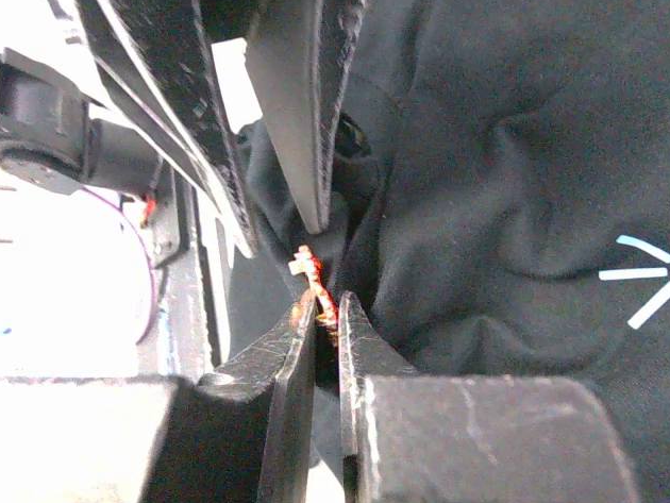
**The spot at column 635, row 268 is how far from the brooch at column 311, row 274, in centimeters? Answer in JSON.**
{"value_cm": 11.7}

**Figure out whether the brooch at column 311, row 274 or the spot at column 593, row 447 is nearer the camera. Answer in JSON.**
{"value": "spot at column 593, row 447"}

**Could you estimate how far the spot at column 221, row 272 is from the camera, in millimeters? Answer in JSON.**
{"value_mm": 340}

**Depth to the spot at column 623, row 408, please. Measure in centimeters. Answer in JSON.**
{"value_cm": 14.0}

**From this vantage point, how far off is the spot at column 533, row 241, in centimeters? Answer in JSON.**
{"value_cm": 15.6}

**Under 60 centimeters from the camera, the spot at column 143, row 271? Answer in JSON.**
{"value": true}

